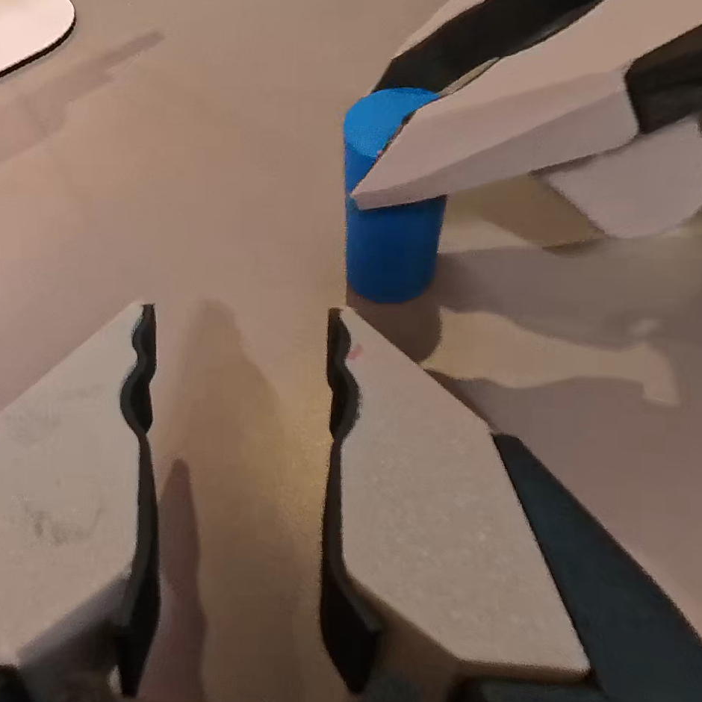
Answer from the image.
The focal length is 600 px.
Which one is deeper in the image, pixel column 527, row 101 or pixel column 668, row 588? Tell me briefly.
Pixel column 668, row 588, by depth.
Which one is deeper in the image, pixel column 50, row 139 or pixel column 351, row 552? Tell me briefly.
Pixel column 50, row 139, by depth.
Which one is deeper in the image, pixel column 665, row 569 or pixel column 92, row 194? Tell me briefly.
Pixel column 92, row 194, by depth.
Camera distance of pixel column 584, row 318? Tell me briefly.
8.1 inches or so.
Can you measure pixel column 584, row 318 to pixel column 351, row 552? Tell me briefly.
Best guess: 6.0 inches.
